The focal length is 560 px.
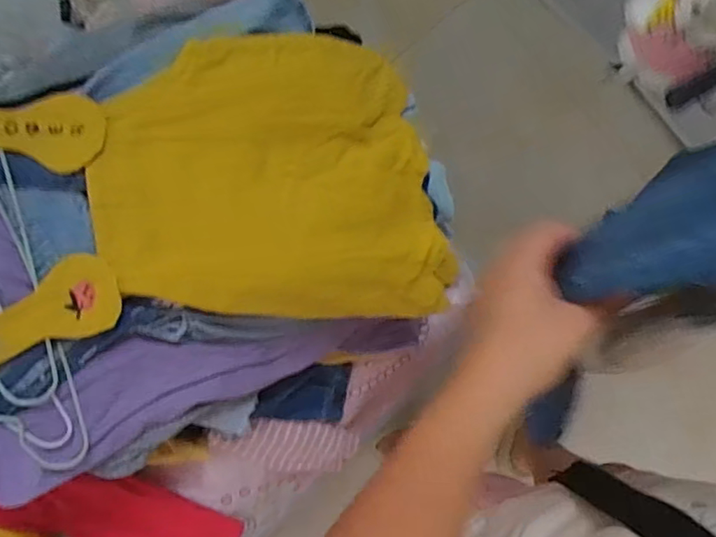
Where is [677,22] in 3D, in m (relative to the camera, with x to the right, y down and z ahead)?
(0.284, -0.219, 0.497)

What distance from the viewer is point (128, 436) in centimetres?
53.2

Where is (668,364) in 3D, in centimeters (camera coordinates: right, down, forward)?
(70.8, 22.0, 127.6)

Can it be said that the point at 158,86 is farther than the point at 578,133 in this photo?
No

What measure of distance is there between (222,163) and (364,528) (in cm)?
35.5

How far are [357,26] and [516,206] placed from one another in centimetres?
53.0

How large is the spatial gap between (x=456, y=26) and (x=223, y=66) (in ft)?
2.807

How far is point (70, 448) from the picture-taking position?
484mm

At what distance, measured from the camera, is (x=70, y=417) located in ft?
1.588

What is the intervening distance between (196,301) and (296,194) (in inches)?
5.63

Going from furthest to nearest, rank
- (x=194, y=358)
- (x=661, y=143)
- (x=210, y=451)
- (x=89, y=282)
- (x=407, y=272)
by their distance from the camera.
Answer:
1. (x=661, y=143)
2. (x=210, y=451)
3. (x=407, y=272)
4. (x=194, y=358)
5. (x=89, y=282)

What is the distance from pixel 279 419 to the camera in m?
0.706

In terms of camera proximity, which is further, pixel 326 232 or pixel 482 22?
pixel 482 22

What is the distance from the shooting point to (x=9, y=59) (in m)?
0.725

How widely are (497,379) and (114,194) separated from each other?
0.367 metres

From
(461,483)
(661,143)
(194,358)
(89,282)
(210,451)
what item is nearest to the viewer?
(461,483)

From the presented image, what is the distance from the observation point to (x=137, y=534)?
71.4 centimetres

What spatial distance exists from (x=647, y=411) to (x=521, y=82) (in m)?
0.815

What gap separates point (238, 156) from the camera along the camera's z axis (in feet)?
1.759

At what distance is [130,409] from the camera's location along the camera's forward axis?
0.520 meters

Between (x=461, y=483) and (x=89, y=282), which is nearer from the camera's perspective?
(x=461, y=483)

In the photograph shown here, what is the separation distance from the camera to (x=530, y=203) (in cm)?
127.1

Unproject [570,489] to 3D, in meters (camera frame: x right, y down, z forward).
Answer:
(0.161, 0.167, 0.423)
